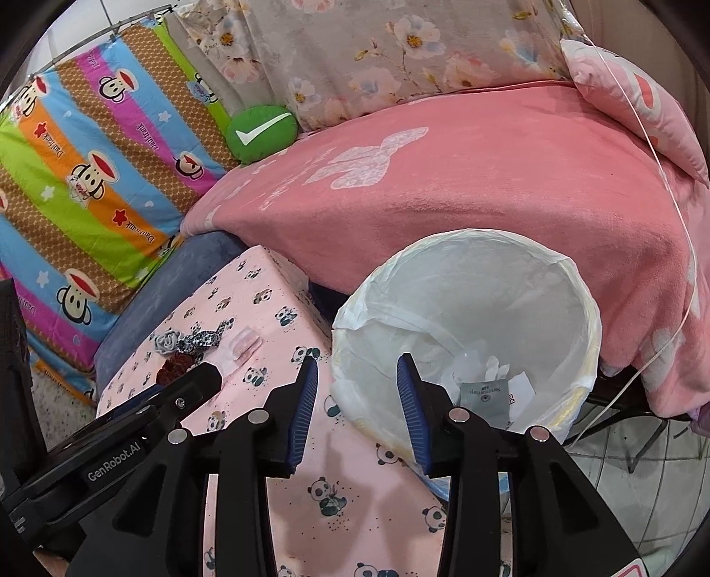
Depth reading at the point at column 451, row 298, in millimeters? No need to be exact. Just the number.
355
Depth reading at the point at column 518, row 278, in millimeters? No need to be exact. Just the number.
280
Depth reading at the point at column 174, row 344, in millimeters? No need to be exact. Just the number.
372
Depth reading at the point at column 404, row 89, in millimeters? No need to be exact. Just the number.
765
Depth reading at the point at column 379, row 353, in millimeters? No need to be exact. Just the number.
303
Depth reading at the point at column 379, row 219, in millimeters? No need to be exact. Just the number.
401
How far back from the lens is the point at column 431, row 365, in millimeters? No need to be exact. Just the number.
412
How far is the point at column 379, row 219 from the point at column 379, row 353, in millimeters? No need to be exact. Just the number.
204
